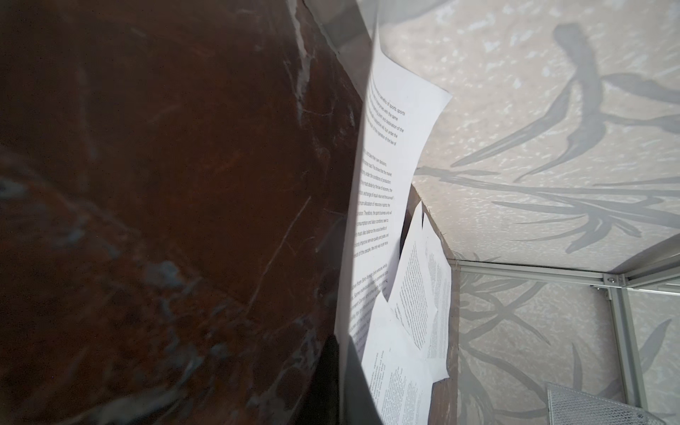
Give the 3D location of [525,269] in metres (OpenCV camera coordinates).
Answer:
(0.559, 0.164, 0.713)

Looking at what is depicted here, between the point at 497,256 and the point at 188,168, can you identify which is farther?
the point at 497,256

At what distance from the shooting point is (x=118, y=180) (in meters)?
0.061

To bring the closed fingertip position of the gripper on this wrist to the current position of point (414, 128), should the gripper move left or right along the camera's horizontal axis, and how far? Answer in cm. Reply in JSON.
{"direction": "right", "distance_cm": 6.6}

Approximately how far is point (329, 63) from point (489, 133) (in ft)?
0.637

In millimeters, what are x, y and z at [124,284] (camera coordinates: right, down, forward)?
(-56, 18, 61)

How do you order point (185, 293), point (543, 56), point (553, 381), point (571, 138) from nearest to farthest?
point (185, 293)
point (543, 56)
point (571, 138)
point (553, 381)

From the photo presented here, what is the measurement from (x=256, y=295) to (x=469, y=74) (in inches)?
8.48

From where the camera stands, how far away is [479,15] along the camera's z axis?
0.502 feet

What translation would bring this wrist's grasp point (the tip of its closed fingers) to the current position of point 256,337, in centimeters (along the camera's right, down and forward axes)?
(-3.3, -0.3, 0.2)

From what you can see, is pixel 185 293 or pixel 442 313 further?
pixel 442 313

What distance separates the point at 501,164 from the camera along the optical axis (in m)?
0.293

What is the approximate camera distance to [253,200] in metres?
0.095

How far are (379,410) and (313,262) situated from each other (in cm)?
15.0

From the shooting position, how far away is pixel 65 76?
2.09 inches

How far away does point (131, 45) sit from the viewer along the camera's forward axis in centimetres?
6.3

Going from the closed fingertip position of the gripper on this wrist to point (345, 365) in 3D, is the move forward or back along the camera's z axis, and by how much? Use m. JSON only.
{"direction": "back", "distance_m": 0.019}

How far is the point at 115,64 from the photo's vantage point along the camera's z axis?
0.060 m

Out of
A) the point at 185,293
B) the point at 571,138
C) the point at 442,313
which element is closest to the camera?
the point at 185,293

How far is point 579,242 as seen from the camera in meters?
0.489

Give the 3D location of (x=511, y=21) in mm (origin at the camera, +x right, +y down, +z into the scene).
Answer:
(111, -114, 153)

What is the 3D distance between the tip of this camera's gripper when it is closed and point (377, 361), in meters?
0.118

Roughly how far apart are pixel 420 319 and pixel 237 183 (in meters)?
0.303

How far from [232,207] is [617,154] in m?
0.368

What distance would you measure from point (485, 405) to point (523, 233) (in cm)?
50.4

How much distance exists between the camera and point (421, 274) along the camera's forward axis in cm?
31.9

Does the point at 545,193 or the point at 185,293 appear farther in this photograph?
the point at 545,193
